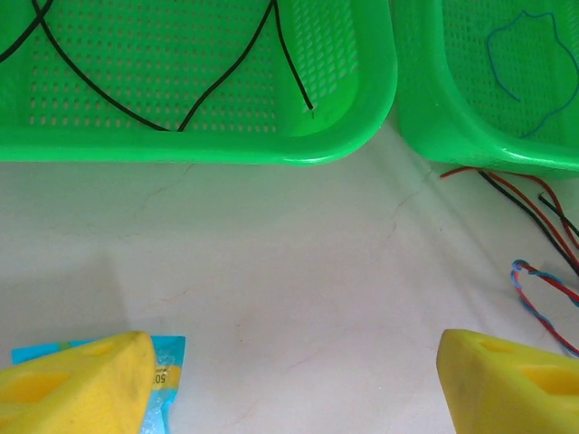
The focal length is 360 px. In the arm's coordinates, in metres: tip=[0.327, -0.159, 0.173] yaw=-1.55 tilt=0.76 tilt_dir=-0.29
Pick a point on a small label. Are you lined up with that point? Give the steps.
Small label: pixel (167, 375)
Going straight down, the gripper lands at: (230, 327)
Gap right in the picture ≈ -0.038 m
Gap up in the picture ≈ -0.026 m
Picture right, in the arm's axes = (cos(yaw), sin(yaw)) = (cos(-1.55), sin(-1.55)) = (0.021, -1.000)
Picture up, in the arm's axes = (-sin(yaw), cos(yaw)) = (1.000, 0.021)
Move = gap right × picture right + gap up × picture up = -0.038 × (0.021, -1.000) + (-0.026) × (1.000, 0.021) = (-0.027, 0.037) m
Goal = tip + move = (0.327, -0.159) + (-0.027, 0.037) = (0.300, -0.122) m
Distance to move = √((-0.027)² + 0.037²) = 0.046 m
Lined up (within 0.02 m)? 0.046 ≥ 0.02, so no
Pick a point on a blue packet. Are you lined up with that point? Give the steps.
Blue packet: pixel (169, 347)
Going straight down, the gripper lands at: (230, 327)
Gap right in the picture ≈ -0.038 m
Gap up in the picture ≈ -0.010 m
Picture right, in the arm's axes = (cos(yaw), sin(yaw)) = (cos(-1.55), sin(-1.55)) = (0.021, -1.000)
Picture up, in the arm's axes = (-sin(yaw), cos(yaw)) = (1.000, 0.021)
Move = gap right × picture right + gap up × picture up = -0.038 × (0.021, -1.000) + (-0.010) × (1.000, 0.021) = (-0.011, 0.038) m
Goal = tip + move = (0.327, -0.159) + (-0.011, 0.038) = (0.316, -0.121) m
Distance to move = √((-0.011)² + 0.038²) = 0.040 m
Lined up (within 0.02 m)? 0.040 ≥ 0.02, so no
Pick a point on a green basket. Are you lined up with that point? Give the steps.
Green basket: pixel (154, 53)
Going straight down, the gripper lands at: (230, 327)
Gap right in the picture ≈ -0.066 m
Gap up in the picture ≈ 0.196 m
Picture right, in the arm's axes = (cos(yaw), sin(yaw)) = (cos(-1.55), sin(-1.55)) = (0.021, -1.000)
Picture up, in the arm's axes = (-sin(yaw), cos(yaw)) = (1.000, 0.021)
Move = gap right × picture right + gap up × picture up = -0.066 × (0.021, -1.000) + 0.196 × (1.000, 0.021) = (0.195, 0.070) m
Goal = tip + move = (0.327, -0.159) + (0.195, 0.070) = (0.522, -0.089) m
Distance to move = √(0.195² + 0.070²) = 0.207 m
Lined up (within 0.02 m)? 0.207 ≥ 0.02, so no
